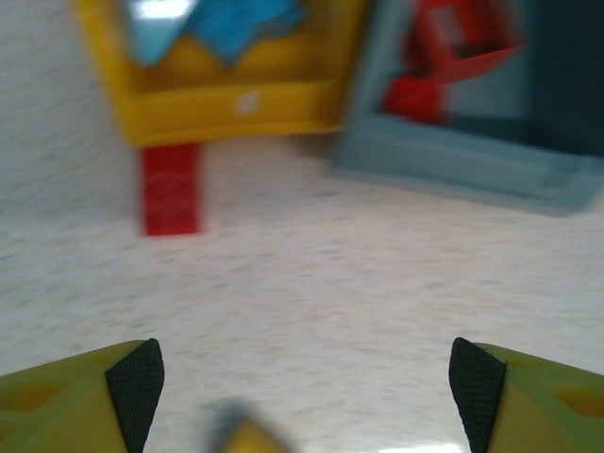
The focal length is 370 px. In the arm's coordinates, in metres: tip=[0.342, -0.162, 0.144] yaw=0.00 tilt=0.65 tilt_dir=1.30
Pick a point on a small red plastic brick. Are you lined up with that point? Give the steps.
Small red plastic brick: pixel (171, 198)
Going straight down, the gripper lands at: (264, 316)
Error right in the picture ≈ -0.053 m
Error up in the picture ≈ 0.065 m
Picture right, in the arm's axes = (cos(yaw), sin(yaw)) = (cos(0.00), sin(0.00)) = (1.000, 0.000)
Picture up, in the arm's axes = (-sin(yaw), cos(yaw)) = (0.000, 1.000)
Move = error right × picture right + error up × picture up = -0.053 × (1.000, 0.000) + 0.065 × (0.000, 1.000) = (-0.053, 0.065) m
Target = tip + move = (0.342, -0.162) + (-0.053, 0.065) = (0.289, -0.097) m
Distance to move = √((-0.053)² + 0.065²) = 0.084 m
Lined up (within 0.02 m)? 0.084 ≥ 0.02, so no
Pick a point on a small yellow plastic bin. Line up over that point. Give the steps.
Small yellow plastic bin: pixel (288, 85)
Going straight down, the gripper lands at: (264, 316)
Error right in the picture ≈ 0.005 m
Error up in the picture ≈ 0.118 m
Picture right, in the arm's axes = (cos(yaw), sin(yaw)) = (cos(0.00), sin(0.00)) = (1.000, 0.000)
Picture up, in the arm's axes = (-sin(yaw), cos(yaw)) = (0.000, 1.000)
Move = error right × picture right + error up × picture up = 0.005 × (1.000, 0.000) + 0.118 × (0.000, 1.000) = (0.005, 0.118) m
Target = tip + move = (0.342, -0.162) + (0.005, 0.118) = (0.347, -0.044) m
Distance to move = √(0.005² + 0.118²) = 0.118 m
Lined up before the move (within 0.02 m)? 0.118 ≥ 0.02, so no
